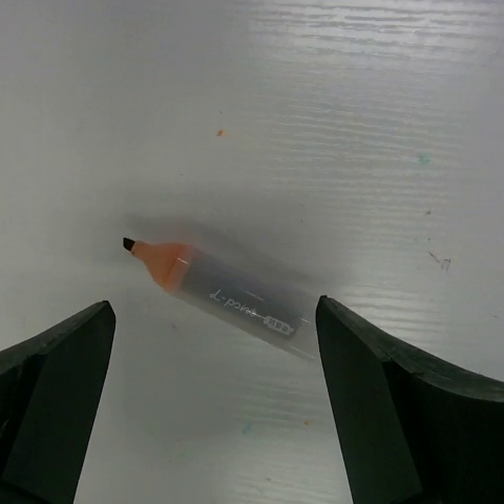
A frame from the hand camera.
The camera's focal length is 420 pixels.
For alignment with the orange highlighter at (183,270), would you move the gripper left or right? Reply in plain English.
With the gripper as reference, the orange highlighter at (183,270) sits to the left.
Can you tell how far the orange highlighter at (183,270) is from the camera? Use mm. Reply in plain English.
Relative to the camera, the orange highlighter at (183,270) sits at a depth of 184 mm.
